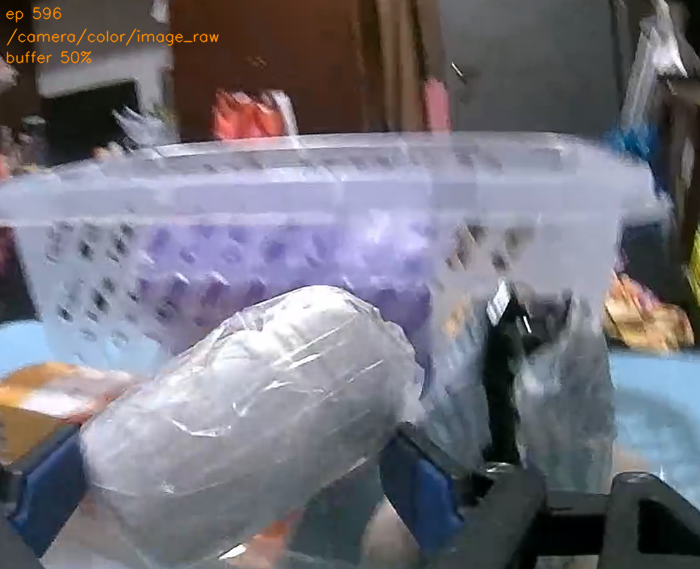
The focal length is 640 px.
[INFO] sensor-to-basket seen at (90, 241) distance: 10.2 inches
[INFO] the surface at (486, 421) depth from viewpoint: 5.8 inches
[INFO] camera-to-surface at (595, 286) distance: 9.4 inches
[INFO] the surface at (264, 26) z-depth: 93.9 inches
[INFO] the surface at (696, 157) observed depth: 56.7 inches
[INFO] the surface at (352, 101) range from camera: 94.8 inches
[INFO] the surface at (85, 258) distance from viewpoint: 10.4 inches
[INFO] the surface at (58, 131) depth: 115.8 inches
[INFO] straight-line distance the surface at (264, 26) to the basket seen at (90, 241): 92.8 inches
